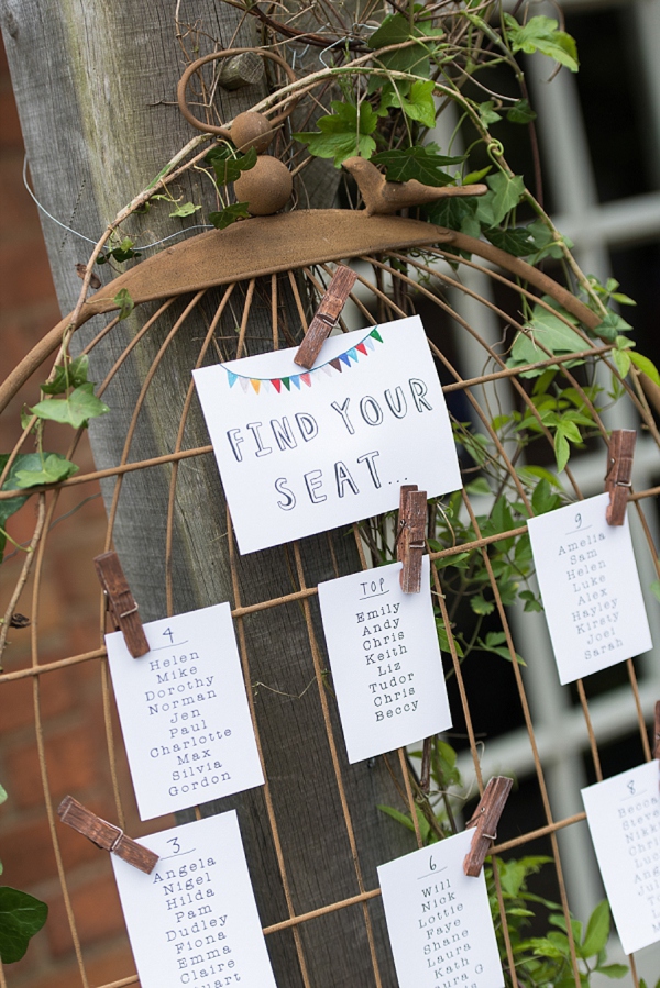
Quick one: depth of the wooden clothespin at (121, 602) in centimetres?
That's 82.7 cm.
Figure out whether the printed name list at (185, 711) or the spot at pixel (503, 195) is nearer the camera.
The nearer one is the printed name list at (185, 711).
what depth is the spot at pixel (564, 639) at
(Unit: centimetres)
96.6 cm from the camera.
